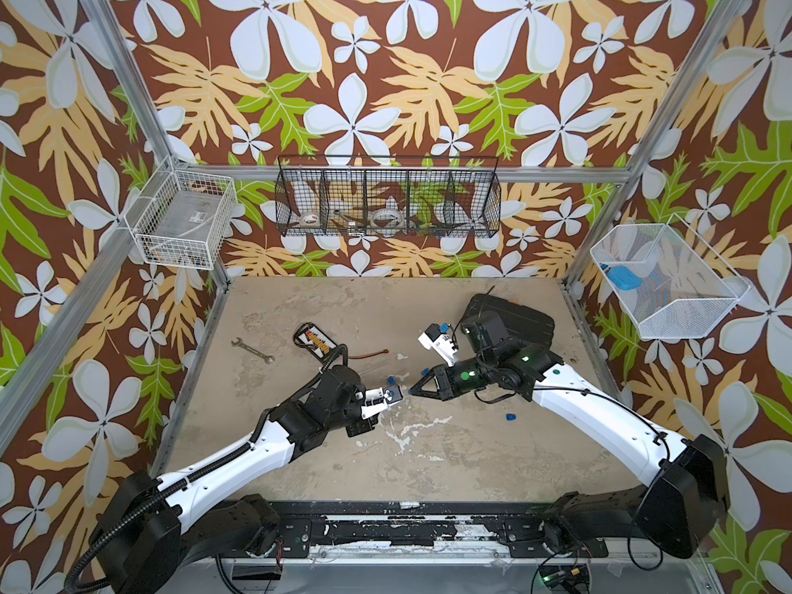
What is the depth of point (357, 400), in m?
0.712
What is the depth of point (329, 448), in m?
0.873
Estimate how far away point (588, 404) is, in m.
0.497
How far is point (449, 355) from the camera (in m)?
0.707
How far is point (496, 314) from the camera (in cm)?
62.4
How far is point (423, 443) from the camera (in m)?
0.886
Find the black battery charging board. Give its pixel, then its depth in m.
(308, 334), 1.062 m
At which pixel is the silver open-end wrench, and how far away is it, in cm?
(269, 359), 102.9 cm
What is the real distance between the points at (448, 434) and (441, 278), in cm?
55.4
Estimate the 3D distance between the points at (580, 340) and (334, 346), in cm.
73.8
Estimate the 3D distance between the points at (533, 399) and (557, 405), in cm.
4.3
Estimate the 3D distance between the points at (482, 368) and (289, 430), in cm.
34.5
